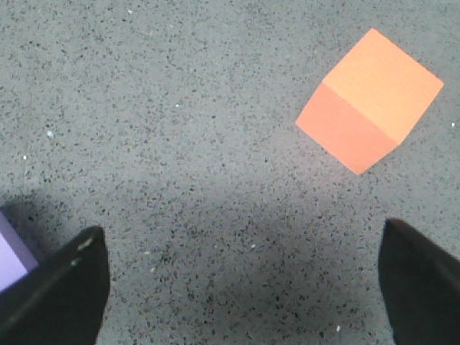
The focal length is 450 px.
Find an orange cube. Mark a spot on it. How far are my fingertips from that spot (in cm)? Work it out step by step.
Where the fingertips would meet: at (254, 257), depth ≈ 11.7 cm
Orange cube: at (371, 99), depth ≈ 27.4 cm
Forward = object depth - fingertip depth = 27.4 - 11.7 = 15.7 cm
Right of the fingertips ≈ 7.6 cm
Down from the fingertips ≈ -5.4 cm
Total distance = sqrt(forward^2 + right^2 + down^2) = sqrt(15.7^2 + 7.6^2 + (-5.4)^2) = 18.3 cm
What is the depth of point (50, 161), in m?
0.282
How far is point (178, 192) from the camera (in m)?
0.290
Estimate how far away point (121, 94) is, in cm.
30.9
